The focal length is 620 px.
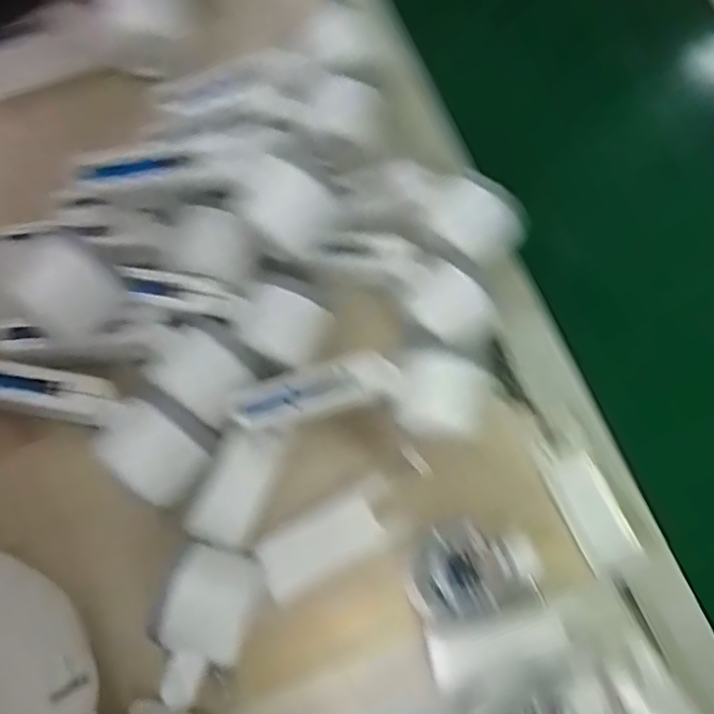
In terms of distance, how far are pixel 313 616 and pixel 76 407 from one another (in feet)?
0.65

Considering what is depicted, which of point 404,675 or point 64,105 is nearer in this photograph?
point 404,675

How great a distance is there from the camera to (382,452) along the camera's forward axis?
16.44 inches

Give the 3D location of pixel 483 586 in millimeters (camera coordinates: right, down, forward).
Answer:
(75, 137, 367)

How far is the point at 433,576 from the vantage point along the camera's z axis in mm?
361

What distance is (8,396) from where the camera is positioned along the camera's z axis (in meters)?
0.37

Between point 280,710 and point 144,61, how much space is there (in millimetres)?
462

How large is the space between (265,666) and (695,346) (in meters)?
0.48

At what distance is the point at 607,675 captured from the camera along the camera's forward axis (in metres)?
0.38

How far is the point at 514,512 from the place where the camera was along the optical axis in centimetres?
41.1

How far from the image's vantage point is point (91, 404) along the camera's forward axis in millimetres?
373

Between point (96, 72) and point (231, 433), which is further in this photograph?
point (96, 72)

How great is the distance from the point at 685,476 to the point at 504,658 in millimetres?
327

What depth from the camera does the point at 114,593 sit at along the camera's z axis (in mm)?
396

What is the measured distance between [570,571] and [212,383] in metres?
0.26

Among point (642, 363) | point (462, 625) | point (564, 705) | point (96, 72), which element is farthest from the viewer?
point (642, 363)

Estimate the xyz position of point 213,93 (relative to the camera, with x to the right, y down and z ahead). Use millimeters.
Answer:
(-100, -184, 433)

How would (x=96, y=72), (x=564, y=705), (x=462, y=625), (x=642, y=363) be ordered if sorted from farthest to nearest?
1. (x=642, y=363)
2. (x=96, y=72)
3. (x=462, y=625)
4. (x=564, y=705)

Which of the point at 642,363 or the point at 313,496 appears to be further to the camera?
the point at 642,363

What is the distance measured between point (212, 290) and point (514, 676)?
1.020ft

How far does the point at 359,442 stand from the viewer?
0.42 metres

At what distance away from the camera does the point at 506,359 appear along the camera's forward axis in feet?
1.43

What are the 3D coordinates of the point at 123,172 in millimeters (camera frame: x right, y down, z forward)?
(-142, -112, 375)
